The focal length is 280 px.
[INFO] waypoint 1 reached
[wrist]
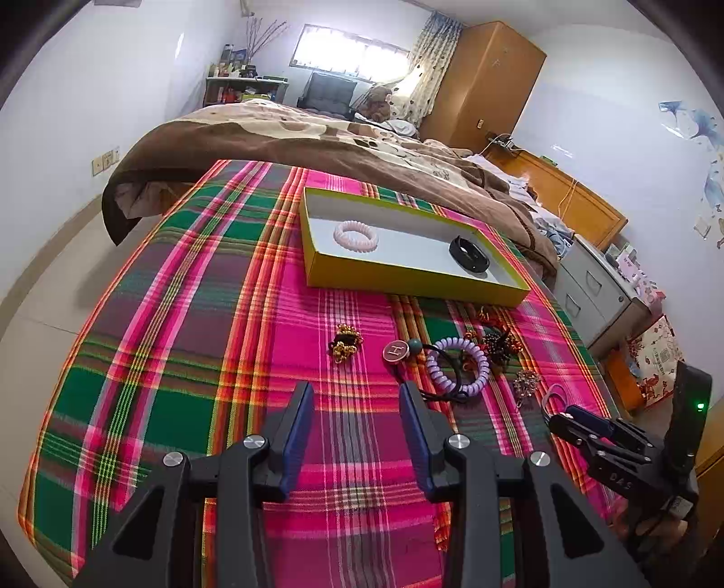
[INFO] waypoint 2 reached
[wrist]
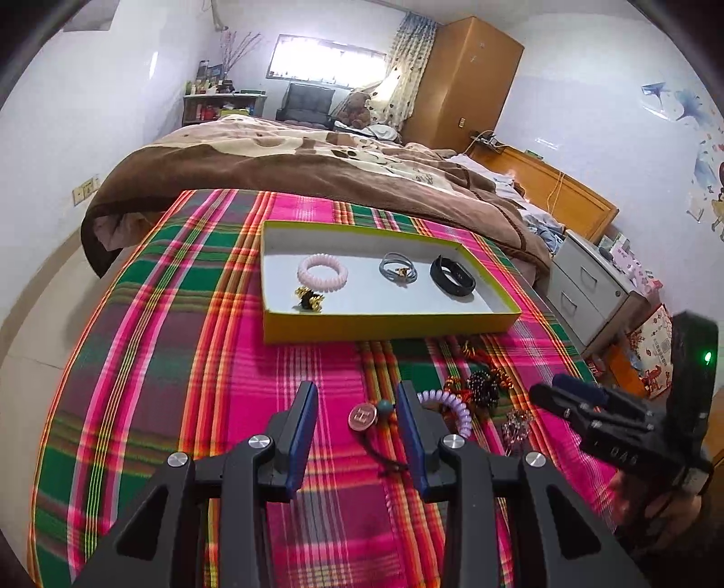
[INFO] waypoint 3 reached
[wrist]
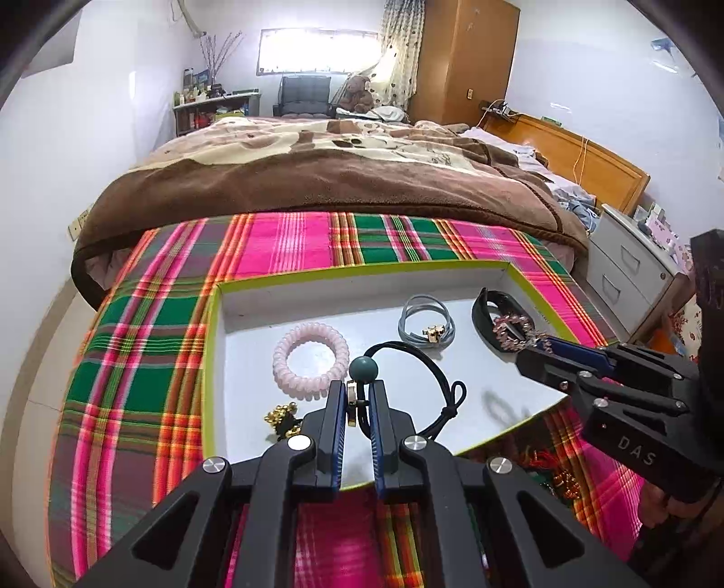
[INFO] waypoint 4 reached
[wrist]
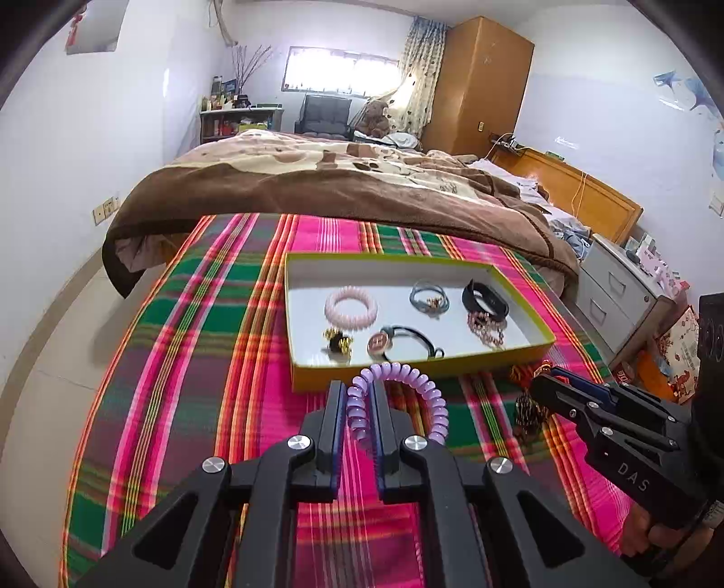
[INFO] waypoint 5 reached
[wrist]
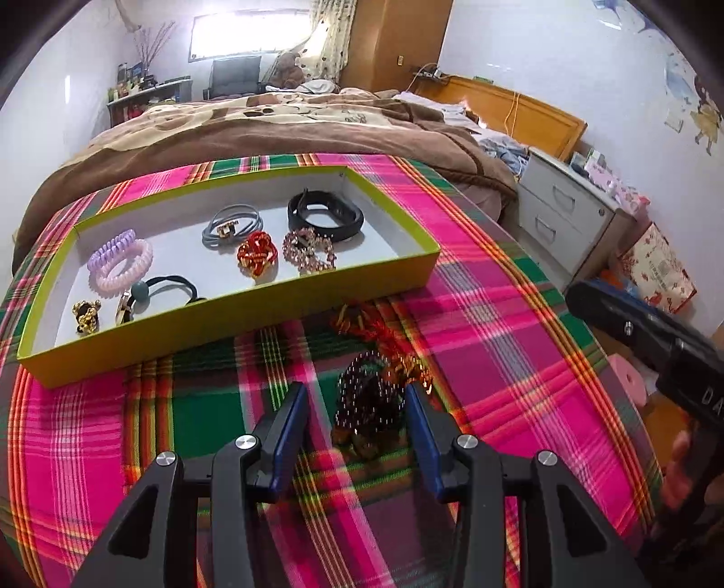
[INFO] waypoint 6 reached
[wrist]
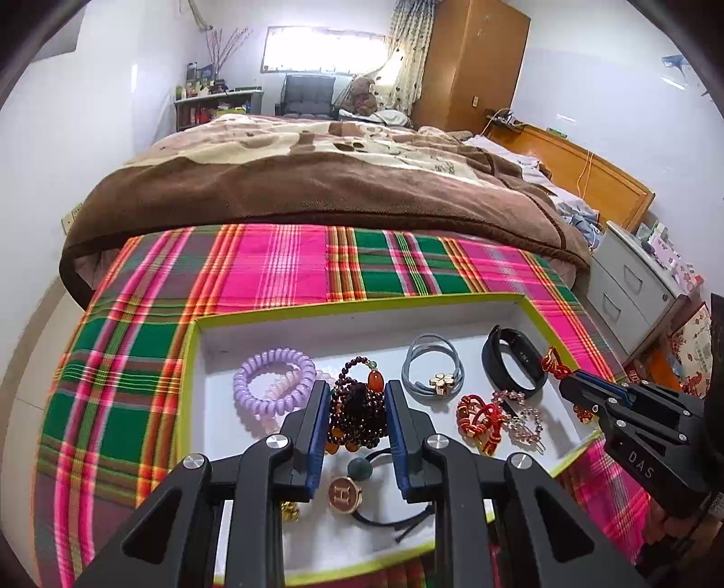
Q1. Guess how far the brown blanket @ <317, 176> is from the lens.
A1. roughly 601 millimeters

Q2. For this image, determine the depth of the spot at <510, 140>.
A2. roughly 1534 millimeters

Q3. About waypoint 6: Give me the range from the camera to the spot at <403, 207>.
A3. roughly 605 millimeters

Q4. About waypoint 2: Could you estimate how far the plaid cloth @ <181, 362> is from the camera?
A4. roughly 170 millimeters

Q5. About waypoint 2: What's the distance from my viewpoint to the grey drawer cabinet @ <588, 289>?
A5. roughly 812 millimeters

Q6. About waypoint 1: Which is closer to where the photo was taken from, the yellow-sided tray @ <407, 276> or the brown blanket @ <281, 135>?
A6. the yellow-sided tray

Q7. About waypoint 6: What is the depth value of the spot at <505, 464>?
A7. roughly 66 millimeters

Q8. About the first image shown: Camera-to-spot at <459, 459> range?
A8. roughly 70 millimeters

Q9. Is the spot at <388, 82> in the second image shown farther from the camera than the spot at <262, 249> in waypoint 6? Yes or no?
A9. yes

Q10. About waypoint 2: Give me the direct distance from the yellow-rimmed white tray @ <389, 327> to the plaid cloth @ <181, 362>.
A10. roughly 166 millimeters

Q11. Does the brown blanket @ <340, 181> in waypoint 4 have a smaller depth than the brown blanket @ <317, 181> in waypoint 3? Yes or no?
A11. no

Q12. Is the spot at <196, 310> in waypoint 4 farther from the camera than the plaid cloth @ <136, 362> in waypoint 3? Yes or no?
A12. yes

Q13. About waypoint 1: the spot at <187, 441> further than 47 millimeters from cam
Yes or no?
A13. yes

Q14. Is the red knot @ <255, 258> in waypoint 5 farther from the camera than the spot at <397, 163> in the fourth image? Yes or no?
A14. no

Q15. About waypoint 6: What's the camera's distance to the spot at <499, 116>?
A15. roughly 1487 millimeters

